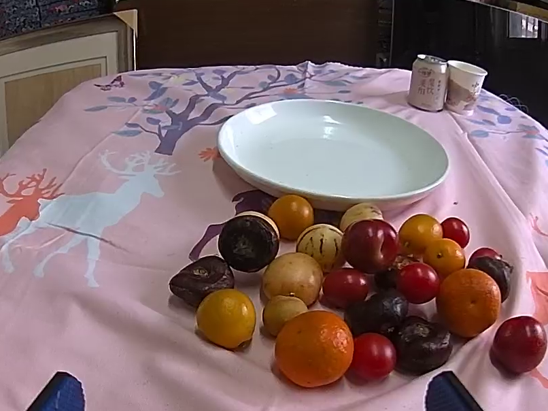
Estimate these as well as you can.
Which direction, right or left, would you tug the paper cup to get it nearer the middle of the image?
left
If this photo were printed mirror-reversed across a two-page spread, which page would the paper cup be on, right or left?
left
A robot reported the large orange at (314, 345) as the less distant object compared with the paper cup. Was that report accurate?
yes
If the photo is revealed on screen with a downward wipe, which of the paper cup or the large orange at (314, 345) shows up first?
the paper cup
